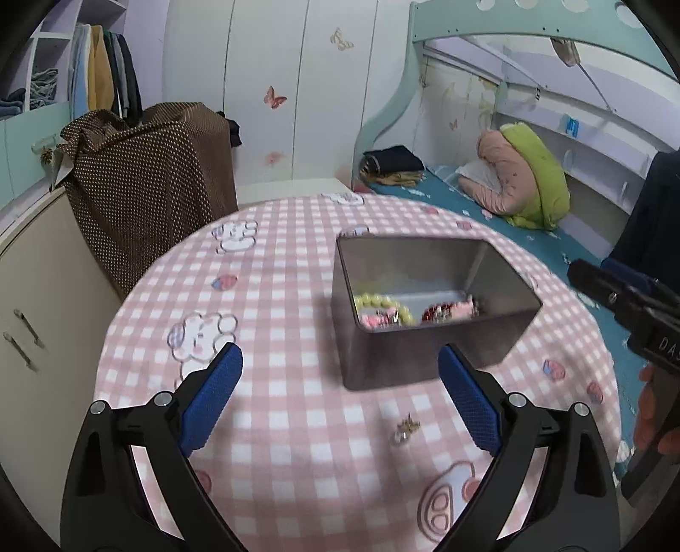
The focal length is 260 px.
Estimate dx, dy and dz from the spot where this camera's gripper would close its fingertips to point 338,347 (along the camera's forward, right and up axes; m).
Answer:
(0.061, -0.001, -0.021)

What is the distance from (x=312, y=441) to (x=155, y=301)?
0.198 metres

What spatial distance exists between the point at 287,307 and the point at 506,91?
2.294 meters

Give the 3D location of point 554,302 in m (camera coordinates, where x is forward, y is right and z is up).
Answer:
(0.252, 0.277, -0.039)

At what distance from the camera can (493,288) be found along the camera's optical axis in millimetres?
207

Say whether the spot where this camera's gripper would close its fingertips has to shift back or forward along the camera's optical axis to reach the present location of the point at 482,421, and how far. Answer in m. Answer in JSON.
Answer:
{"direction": "back", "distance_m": 0.066}

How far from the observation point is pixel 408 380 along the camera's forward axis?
16.6 centimetres

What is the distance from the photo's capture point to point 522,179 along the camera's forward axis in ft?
3.493

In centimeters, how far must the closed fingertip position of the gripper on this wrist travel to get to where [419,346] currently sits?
4.7

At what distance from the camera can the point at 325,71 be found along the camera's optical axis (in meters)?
1.113

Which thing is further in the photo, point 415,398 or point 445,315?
point 445,315

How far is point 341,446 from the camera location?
134mm

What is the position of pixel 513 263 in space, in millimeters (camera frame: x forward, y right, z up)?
(319, 251, 14)

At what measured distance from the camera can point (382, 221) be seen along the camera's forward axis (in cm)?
37.4

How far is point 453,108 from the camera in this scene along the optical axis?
143.3 cm

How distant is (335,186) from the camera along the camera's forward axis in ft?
4.559

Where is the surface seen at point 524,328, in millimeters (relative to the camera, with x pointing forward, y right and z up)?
(157, 138, -42)

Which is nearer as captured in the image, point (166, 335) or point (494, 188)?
point (166, 335)

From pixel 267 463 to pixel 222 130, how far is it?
3.331 ft

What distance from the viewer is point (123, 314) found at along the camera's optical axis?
0.624 ft

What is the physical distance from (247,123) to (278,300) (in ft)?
4.356

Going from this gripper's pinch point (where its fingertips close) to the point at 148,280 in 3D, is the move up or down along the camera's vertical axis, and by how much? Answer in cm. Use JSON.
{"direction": "up", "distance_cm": 2.7}

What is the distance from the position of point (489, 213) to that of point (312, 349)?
54.82 inches

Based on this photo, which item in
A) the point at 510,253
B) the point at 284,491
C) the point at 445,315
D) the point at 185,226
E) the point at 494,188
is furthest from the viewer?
the point at 494,188

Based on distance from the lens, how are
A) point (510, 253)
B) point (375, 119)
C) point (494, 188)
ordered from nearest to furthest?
point (510, 253), point (494, 188), point (375, 119)

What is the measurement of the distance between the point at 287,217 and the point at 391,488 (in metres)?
0.343

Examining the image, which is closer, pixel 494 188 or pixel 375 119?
pixel 494 188
